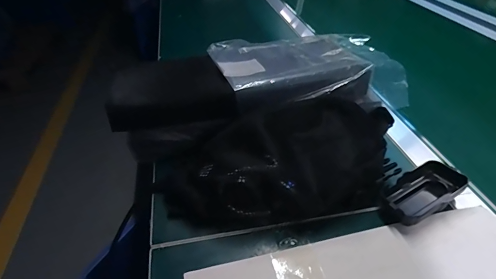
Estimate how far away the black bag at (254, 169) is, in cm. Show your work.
Edge pixels: (156, 191), (383, 139)
Actual span ≈ 28.2 cm
Apparent span = √((383 − 156)² + (191 − 139)²) = 233 px
Focal length ≈ 340 px
Distance = focal length × actual span / apparent span = 340 × 28.2 / 233 = 41.2 cm
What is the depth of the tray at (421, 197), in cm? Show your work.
Edge pixels: (391, 212), (463, 174)
Actual span ≈ 9.5 cm
Apparent span = √((463 − 391)² + (212 − 174)²) = 81 px
Distance = focal length × actual span / apparent span = 340 × 9.5 / 81 = 39.9 cm
